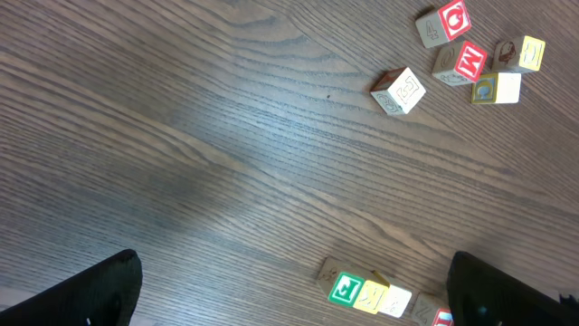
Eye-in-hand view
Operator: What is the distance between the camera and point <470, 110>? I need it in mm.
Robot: 322 millimetres from the camera.
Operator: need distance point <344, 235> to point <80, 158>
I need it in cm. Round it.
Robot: Straight line: 24 centimetres.
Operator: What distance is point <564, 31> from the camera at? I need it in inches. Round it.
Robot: That's 14 inches.
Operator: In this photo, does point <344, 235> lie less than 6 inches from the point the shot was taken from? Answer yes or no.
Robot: no
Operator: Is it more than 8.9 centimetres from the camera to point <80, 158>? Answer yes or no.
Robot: yes
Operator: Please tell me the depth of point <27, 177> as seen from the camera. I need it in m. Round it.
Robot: Roughly 0.21 metres from the viewpoint.
